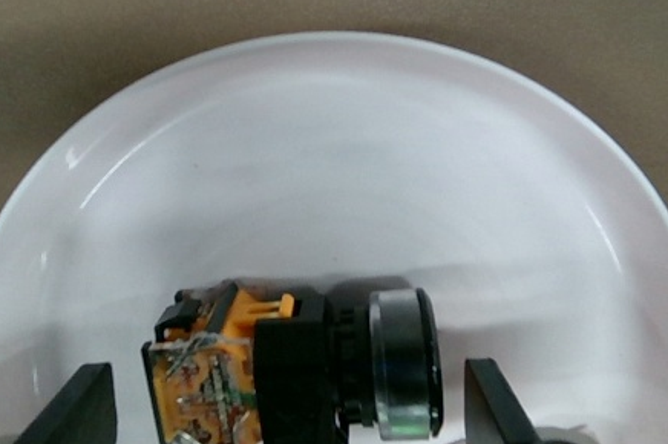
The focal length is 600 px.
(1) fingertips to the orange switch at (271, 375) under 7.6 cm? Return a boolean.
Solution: true
